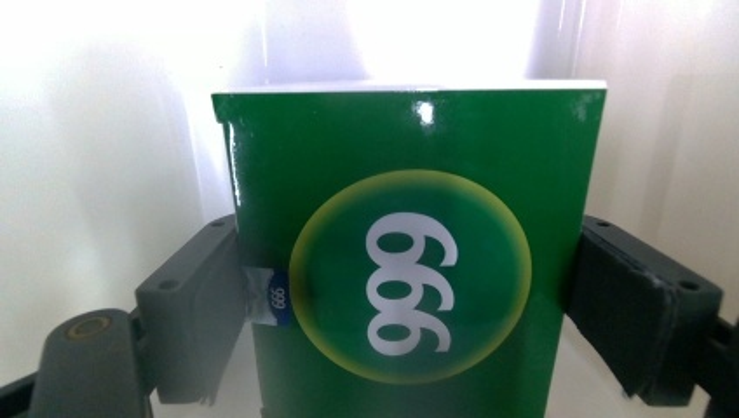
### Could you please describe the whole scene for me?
A glossy green box sits between two dark gripper fingers, with a yellow-edged circle and large white digits printed sideways on its face. A small blue and pale label is visible near its left edge. The surroundings are plain, pale and brightly lit.

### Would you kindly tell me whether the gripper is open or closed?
The gripper's fingers are apart, with the box between them.

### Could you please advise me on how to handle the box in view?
Please hold it evenly by its two opposite sides with gentle pressure, so that it isn't crushed.

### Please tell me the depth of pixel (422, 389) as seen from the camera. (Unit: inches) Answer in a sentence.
The camera is separated from pixel (422, 389) by 3.4 in.

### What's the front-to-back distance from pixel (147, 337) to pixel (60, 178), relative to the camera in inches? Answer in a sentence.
How much farther pixel (60, 178) is than pixel (147, 337) from the camera: 4.2 in.

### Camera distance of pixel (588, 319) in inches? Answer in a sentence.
From where the picture was taken, pixel (588, 319) is about 3.2 in away.

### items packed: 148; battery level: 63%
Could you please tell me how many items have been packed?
148 items

